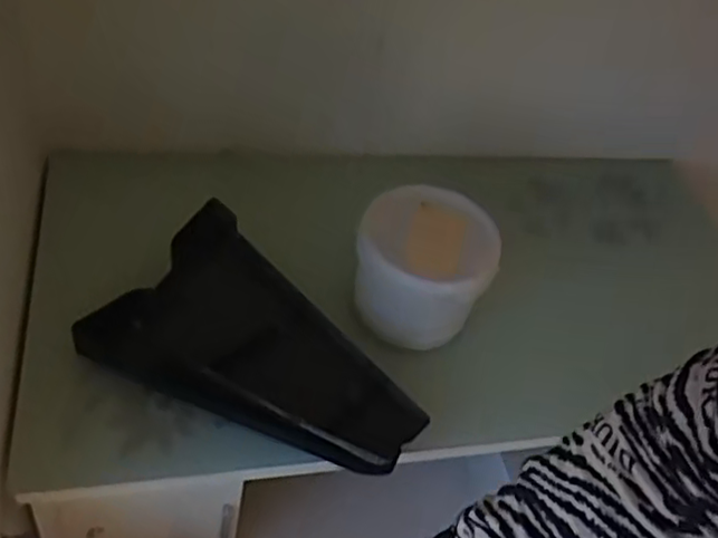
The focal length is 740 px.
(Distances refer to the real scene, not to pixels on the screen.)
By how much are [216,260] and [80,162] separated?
0.354 metres

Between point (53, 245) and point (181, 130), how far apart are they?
28.2 cm

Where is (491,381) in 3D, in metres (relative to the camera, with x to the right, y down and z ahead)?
(0.264, 0.223, 1.452)

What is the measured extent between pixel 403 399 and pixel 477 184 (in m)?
0.503

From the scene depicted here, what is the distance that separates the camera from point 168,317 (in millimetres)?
924

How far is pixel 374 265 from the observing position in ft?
3.320

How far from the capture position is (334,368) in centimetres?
96.9

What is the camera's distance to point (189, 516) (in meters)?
1.040

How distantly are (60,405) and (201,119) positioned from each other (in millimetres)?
493

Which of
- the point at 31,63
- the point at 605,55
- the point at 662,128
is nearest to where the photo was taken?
the point at 605,55

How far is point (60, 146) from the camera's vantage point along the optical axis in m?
1.230

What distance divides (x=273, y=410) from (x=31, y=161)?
627 mm

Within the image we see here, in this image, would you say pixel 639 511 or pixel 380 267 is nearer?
pixel 639 511

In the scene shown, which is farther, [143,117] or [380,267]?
[143,117]

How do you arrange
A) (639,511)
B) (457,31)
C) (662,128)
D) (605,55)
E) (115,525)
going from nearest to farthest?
1. (639,511)
2. (457,31)
3. (605,55)
4. (115,525)
5. (662,128)

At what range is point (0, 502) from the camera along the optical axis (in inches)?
33.00

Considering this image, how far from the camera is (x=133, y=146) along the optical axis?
1.259 meters

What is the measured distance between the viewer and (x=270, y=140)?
128.9cm

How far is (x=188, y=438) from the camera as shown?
0.953m

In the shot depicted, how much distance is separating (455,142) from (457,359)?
16.77 inches

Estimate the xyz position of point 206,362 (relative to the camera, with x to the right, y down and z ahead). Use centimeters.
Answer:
(-18.4, 11.3, 90.5)

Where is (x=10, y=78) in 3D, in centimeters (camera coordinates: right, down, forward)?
(-52.0, -28.5, 113.9)

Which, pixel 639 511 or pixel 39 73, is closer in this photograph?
pixel 639 511
